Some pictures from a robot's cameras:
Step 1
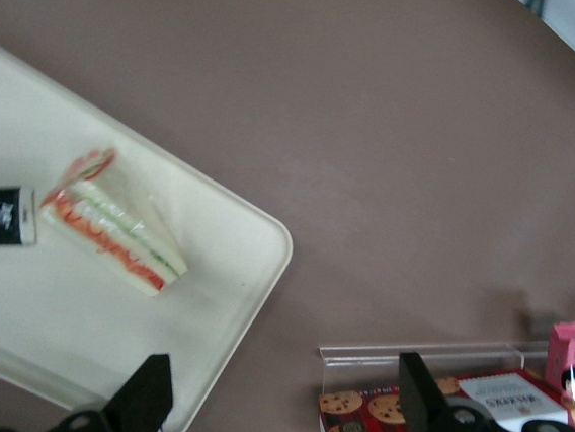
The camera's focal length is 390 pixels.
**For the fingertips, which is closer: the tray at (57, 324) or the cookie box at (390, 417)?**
the cookie box

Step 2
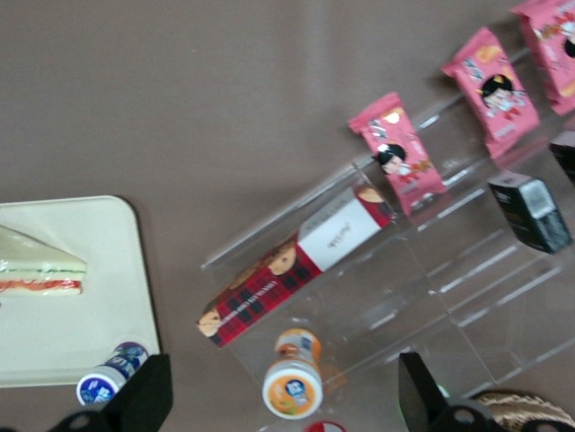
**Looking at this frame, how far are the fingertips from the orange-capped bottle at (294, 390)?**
22.7 centimetres

